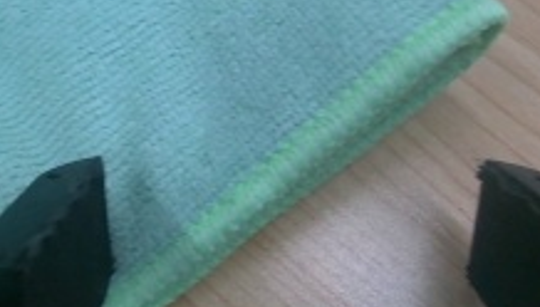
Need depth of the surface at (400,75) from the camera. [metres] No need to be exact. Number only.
0.10
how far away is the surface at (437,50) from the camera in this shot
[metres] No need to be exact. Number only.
0.10
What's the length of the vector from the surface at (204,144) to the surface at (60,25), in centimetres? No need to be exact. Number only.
4
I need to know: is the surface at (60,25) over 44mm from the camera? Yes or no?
yes
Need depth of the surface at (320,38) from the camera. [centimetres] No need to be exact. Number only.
10
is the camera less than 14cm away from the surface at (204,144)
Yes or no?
yes
